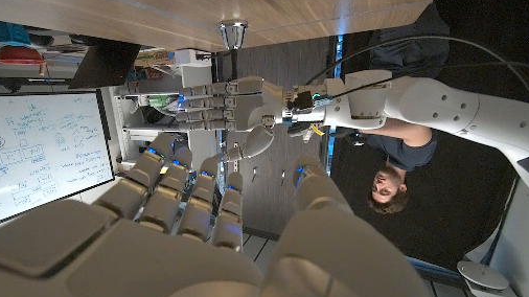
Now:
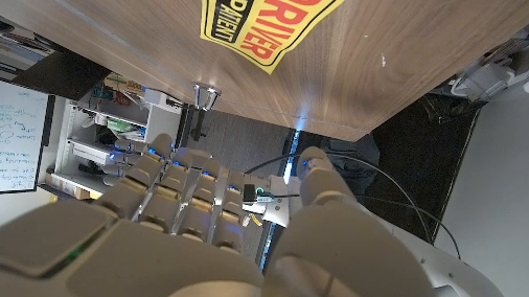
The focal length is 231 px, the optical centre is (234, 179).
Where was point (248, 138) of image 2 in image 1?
[284, 69]
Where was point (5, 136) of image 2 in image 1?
[78, 141]
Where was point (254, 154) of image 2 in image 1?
[295, 84]
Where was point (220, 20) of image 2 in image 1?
out of view
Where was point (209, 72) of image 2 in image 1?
[231, 3]
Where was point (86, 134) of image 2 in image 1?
[135, 119]
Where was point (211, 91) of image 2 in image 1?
[238, 25]
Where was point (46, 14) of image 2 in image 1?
[78, 8]
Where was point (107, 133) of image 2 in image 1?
[151, 111]
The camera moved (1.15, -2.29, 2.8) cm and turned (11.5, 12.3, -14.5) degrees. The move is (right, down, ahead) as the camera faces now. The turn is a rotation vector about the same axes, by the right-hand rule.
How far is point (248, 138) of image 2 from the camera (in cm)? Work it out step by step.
Match in image 1: (284, 69)
Lens distortion: small, but non-square pixels can throw off triangulation
Depth ≈ 216.0 cm
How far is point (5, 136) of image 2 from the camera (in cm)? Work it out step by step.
Match in image 1: (78, 141)
Lens distortion: small
Corrected for the turn = (78, 141) rotated by (-11.5, -12.3, 14.5) degrees = (12, 134)
Shift in x = 12 − 5 = 7 px, too small to triangulate
Depth ≈ 171.0 cm
